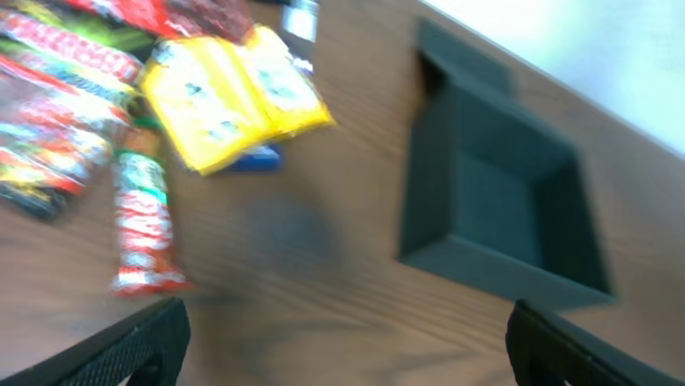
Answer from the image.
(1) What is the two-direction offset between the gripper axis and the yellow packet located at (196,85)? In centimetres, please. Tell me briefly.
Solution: You'd move 11.2cm left and 3.1cm up.
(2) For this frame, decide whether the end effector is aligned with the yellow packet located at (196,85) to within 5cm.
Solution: nope
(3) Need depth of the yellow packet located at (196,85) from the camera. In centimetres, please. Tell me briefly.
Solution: Around 26.1cm.
